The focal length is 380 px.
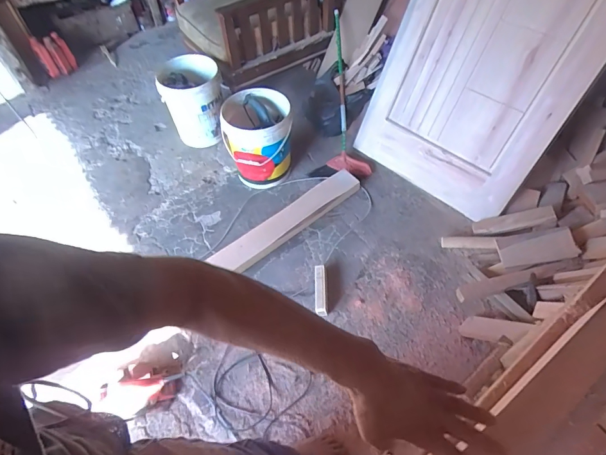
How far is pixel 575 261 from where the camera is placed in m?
1.39

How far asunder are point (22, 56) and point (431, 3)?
86.15 inches

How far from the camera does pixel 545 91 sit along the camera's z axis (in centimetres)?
140.4

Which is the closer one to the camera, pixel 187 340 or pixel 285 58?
pixel 187 340

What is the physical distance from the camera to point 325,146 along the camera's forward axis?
199.2 centimetres

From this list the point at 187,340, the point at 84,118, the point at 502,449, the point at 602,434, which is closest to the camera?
the point at 502,449

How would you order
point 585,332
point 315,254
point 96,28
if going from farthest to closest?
point 96,28 → point 315,254 → point 585,332

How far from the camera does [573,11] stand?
1307 mm

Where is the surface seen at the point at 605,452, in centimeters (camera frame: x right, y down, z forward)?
(82.2, 61.1, 102.4)

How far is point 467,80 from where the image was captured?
1588mm

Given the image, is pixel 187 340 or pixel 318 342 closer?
pixel 318 342

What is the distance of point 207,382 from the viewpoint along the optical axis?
1317 mm

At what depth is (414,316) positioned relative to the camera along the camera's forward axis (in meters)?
1.45

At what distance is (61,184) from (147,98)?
74.8 centimetres

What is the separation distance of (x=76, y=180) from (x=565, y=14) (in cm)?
211.7

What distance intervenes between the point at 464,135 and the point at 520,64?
32.8 centimetres

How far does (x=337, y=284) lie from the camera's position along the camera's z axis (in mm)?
1527

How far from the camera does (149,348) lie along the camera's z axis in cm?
136.5

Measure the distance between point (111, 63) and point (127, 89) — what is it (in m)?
0.38

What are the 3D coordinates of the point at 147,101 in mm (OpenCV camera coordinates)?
(-899, -728, 2186)

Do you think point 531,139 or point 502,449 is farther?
point 531,139

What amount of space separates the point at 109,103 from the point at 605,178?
2.45 metres

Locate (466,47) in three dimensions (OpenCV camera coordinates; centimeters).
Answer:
(67.2, -74.1, 155.1)
